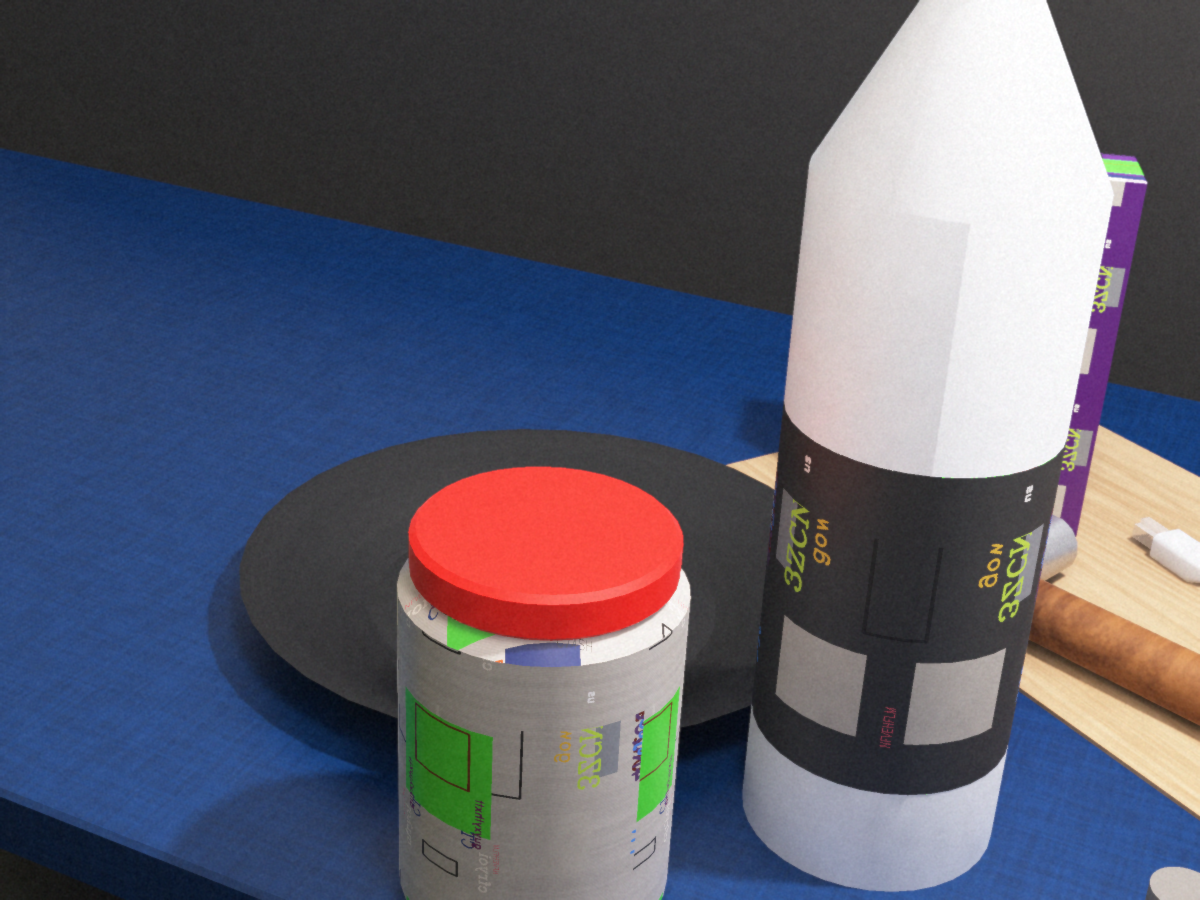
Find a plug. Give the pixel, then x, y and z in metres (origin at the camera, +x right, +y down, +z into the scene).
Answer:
[1170,548], at (0.256, 0.044, 0.749)

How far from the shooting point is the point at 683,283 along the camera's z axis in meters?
1.177

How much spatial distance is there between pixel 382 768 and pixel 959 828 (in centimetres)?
20.4

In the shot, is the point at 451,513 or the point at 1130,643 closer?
the point at 451,513

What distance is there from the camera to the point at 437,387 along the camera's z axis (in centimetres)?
89.8

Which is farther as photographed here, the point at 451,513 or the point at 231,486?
the point at 231,486

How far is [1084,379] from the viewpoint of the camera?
0.742 m

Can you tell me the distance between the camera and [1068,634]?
66.8 cm

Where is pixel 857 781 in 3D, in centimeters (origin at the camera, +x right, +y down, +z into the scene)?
(8.3, 10.7, 53.7)

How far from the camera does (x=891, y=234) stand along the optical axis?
46.0 centimetres

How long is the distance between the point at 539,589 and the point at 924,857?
18.1 cm

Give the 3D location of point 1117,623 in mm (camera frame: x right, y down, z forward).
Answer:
(205, 69, 662)

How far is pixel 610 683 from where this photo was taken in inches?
18.48

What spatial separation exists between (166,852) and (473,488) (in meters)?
0.167

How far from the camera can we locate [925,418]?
1.569 feet

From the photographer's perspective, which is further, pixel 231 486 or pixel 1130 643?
pixel 231 486

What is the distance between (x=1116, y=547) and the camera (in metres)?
0.771

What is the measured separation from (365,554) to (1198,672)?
343mm
